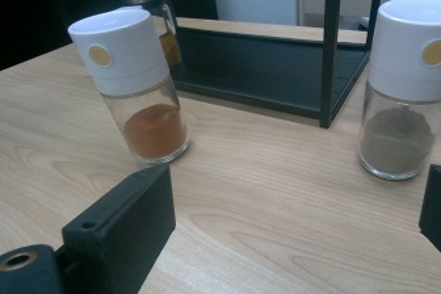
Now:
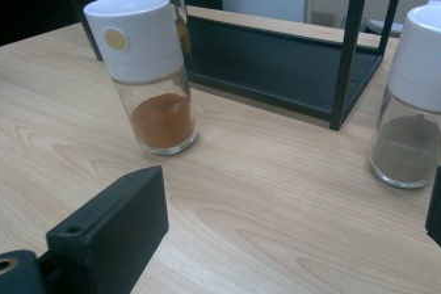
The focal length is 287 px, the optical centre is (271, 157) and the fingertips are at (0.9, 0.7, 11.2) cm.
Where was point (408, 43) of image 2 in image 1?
[381, 37]
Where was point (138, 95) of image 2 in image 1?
[129, 107]
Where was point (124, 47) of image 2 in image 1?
[108, 62]
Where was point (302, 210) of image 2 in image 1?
[294, 209]
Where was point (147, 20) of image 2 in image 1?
[129, 34]
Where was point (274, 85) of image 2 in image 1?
[264, 89]
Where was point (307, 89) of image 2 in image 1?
[296, 90]
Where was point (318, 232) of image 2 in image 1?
[310, 229]
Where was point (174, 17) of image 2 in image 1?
[164, 30]
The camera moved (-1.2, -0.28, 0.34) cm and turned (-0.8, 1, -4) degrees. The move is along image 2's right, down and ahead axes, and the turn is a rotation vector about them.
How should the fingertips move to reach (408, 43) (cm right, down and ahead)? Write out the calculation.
In image 1: (381, 37)
Lens distortion: small
Without the rotation = (381, 37) rotated by (0.8, -1, 4) degrees = (384, 41)
Parallax in x = 384 - 408 = -24 px
Pixels from centre = 384 - 271 = 113 px
Depth = (focal length * move right - pixels from centre * move ahead) / parallax = (287 * (-1.2) - 113 * 0.34) / (-24) = (-344.4 - 38.42) / (-24) = -382.82 / (-24) = 16.0 cm
Right of the camera = (x - centre x) * depth / focal length = (408 - 271) * 16.0 / 287 = 7.6 cm
Down from the camera = (y - centre y) * depth / focal length = (43 - 157) * 16.0 / 287 = -6.4 cm
From the fingertips = (right, down, depth) - fingertips = (7.6, -6.4, 16.0) - (0.9, 0.7, 11.2) = (6.7, -7.1, 4.8) cm
Would the fingertips close on that exact spot? no
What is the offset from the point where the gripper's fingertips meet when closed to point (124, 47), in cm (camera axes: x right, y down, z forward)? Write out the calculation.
In image 1: (108, 62)
Lens distortion: small
Without the rotation = (108, 62) rotated by (0.8, -1, 4) degrees = (108, 45)
Parallax in x = 108 - 124 = -16 px
Pixels from centre = 108 - 271 = -163 px
Depth = (focal length * move right - pixels from centre * move ahead) / parallax = (287 * (-1.2) - (-163) * 0.34) / (-16) = (-344.4 - (-55.42)) / (-16) = -288.98 / (-16) = 18.1 cm
Right of the camera = (x - centre x) * depth / focal length = (124 - 271) * 18.1 / 287 = -9.3 cm
Down from the camera = (y - centre y) * depth / focal length = (47 - 157) * 18.1 / 287 = -6.9 cm
From the fingertips = (right, down, depth) - fingertips = (-9.3, -6.9, 18.1) - (0.9, 0.7, 11.2) = (-10.2, -7.6, 6.9) cm
Would the fingertips close on that exact spot? no
